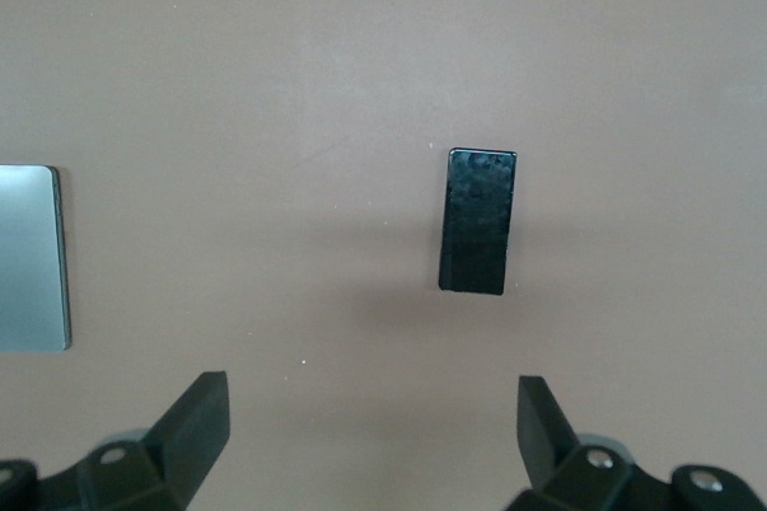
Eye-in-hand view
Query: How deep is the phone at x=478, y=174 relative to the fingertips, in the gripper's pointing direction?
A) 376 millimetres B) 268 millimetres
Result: A
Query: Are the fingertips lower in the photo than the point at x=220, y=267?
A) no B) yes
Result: B
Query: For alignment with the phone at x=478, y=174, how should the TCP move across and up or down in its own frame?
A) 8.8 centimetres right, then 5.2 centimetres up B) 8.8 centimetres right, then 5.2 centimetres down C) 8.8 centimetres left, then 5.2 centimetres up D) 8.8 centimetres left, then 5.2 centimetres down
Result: A
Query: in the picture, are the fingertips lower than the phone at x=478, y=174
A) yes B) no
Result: A
